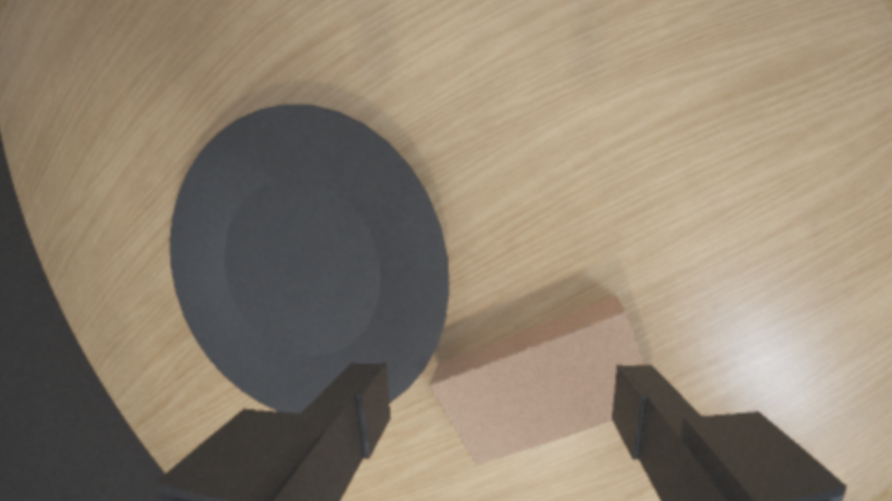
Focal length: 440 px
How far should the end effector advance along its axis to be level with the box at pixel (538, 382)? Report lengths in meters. 0.098 meters.
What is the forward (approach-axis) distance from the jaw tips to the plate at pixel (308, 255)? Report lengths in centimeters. 12.1 centimeters.
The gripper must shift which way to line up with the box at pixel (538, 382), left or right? Right.
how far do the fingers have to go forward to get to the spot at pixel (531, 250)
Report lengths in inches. 4.6 inches.
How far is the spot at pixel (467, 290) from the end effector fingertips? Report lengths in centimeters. 12.5 centimeters.
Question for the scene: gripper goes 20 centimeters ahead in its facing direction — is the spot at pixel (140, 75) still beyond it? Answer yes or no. No.
